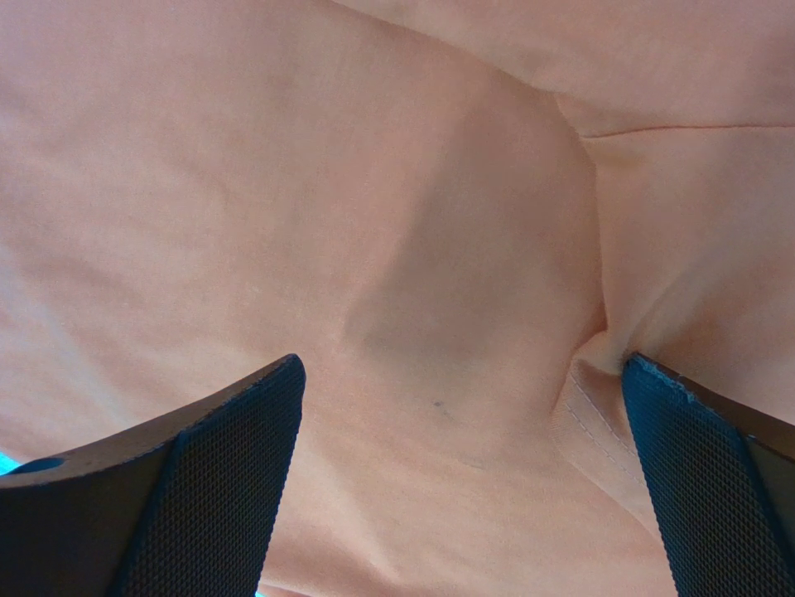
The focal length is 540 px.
Prompt: For alignment with the cloth seen at 473,196, what lateral step should the arm take in centimetres?
Response: 0.2 cm right.

Prompt: Give me the depth of the cloth seen at 473,196. [centimetres]
Response: 14.1 cm.

